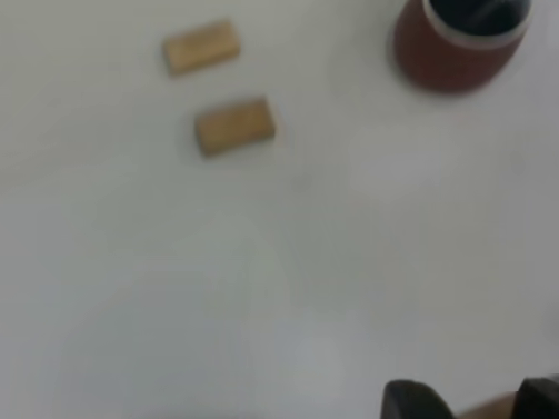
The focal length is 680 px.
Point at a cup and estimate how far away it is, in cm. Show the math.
Location: (453, 57)
Edges: (392, 46), (517, 46)
Apparent size = 517 - 392 = 125 px
Actual size ≈ 9.4 cm
Depth = focal length * actual size / apparent size = 680 * 9.4 / 125 = 51.1 cm
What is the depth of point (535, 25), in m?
0.575
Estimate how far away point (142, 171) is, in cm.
57.1
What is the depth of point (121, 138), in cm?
57.7
